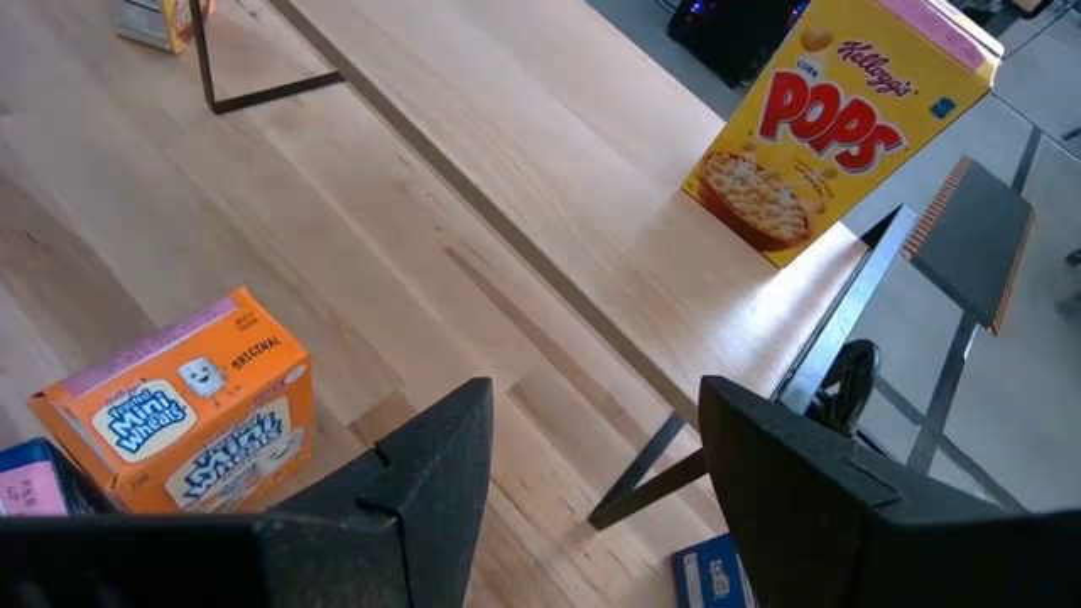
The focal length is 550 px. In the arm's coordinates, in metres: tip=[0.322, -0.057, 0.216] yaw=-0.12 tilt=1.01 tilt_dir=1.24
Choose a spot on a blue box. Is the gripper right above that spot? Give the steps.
Blue box: pixel (706, 568)
Where the gripper would land: (436, 581)
Offset right in the image ≈ 0.145 m
Offset up in the image ≈ 0.009 m
Image right, in the arm's axes = (cos(yaw), sin(yaw)) = (cos(-0.12), sin(-0.12)) = (0.993, -0.120)
Image up, in the arm's axes = (-sin(yaw), cos(yaw)) = (0.120, 0.993)
Move = offset right × image right + offset up × image up = 0.145 × (0.993, -0.120) + 0.009 × (0.120, 0.993) = (0.145, -0.008) m
New position = tip + move = (0.322, -0.057) + (0.145, -0.008) = (0.467, -0.065) m
Length of the move = √(0.145² + (-0.008)²) = 0.145 m
Lined up (within 0.02 m)? 0.145 ≥ 0.02, so no
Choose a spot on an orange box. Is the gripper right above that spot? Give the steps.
Orange box: pixel (178, 421)
Where the gripper would land: (436, 581)
Offset right in the image ≈ -0.106 m
Offset up in the image ≈ 0.025 m
Image right, in the arm's axes = (cos(yaw), sin(yaw)) = (cos(-0.12), sin(-0.12)) = (0.993, -0.120)
Image up, in the arm's axes = (-sin(yaw), cos(yaw)) = (0.120, 0.993)
Move = offset right × image right + offset up × image up = -0.106 × (0.993, -0.120) + 0.025 × (0.120, 0.993) = (-0.102, 0.038) m
New position = tip + move = (0.322, -0.057) + (-0.102, 0.038) = (0.220, -0.019) m
Length of the move = √((-0.102)² + 0.038²) = 0.109 m
Lined up (within 0.02 m)? 0.109 ≥ 0.02, so no
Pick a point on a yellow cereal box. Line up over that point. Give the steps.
Yellow cereal box: pixel (884, 65)
Where the gripper would land: (436, 581)
Offset right in the image ≈ 0.124 m
Offset up in the image ≈ 0.158 m
Image right, in the arm's axes = (cos(yaw), sin(yaw)) = (cos(-0.12), sin(-0.12)) = (0.993, -0.120)
Image up, in the arm's axes = (-sin(yaw), cos(yaw)) = (0.120, 0.993)
Move = offset right × image right + offset up × image up = 0.124 × (0.993, -0.120) + 0.158 × (0.120, 0.993) = (0.142, 0.142) m
New position = tip + move = (0.322, -0.057) + (0.142, 0.142) = (0.464, 0.085) m
Length of the move = √(0.142² + 0.142²) = 0.201 m
Lined up to begin with (within 0.02 m)? 0.201 ≥ 0.02, so no
